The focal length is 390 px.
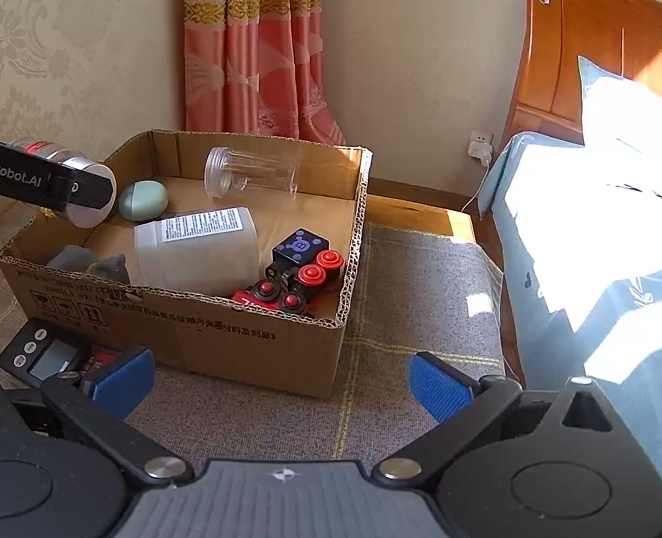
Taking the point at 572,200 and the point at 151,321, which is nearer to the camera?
the point at 151,321

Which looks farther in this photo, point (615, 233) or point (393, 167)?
point (393, 167)

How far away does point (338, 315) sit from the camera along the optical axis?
0.217 m

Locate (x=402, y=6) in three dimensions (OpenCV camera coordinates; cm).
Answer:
(26.7, -87.0, 110.9)

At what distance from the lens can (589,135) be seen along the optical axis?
1004 mm

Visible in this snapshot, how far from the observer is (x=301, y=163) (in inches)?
16.35

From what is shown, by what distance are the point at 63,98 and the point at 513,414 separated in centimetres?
63.6

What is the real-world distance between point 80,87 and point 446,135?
4.071 ft

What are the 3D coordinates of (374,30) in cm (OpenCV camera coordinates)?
(16.9, -80.5, 117.2)

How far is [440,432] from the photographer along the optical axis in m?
0.069

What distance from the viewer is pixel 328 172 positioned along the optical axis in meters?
0.419

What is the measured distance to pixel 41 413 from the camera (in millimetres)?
68

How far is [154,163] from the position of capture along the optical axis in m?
0.426

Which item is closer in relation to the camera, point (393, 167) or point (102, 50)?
point (102, 50)

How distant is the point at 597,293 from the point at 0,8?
101.1 cm

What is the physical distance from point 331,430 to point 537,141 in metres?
1.140

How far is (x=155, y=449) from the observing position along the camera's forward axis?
58 mm
